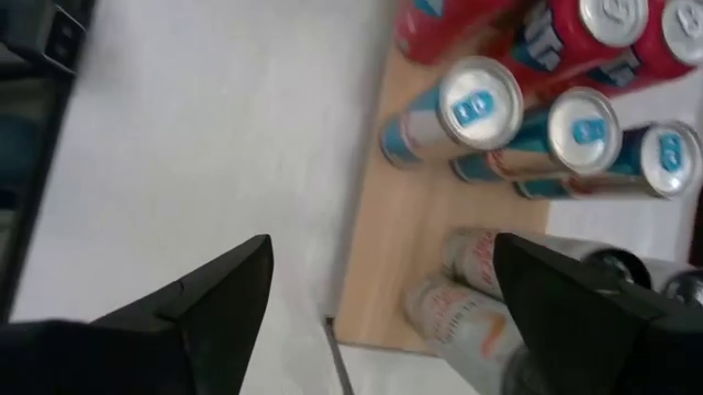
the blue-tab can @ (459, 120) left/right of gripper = right
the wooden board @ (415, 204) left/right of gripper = right
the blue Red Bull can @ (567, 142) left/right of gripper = right
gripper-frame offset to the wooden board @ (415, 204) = 0.052 m to the right; 0.066 m down; 0.213 m forward
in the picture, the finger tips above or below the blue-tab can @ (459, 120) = below
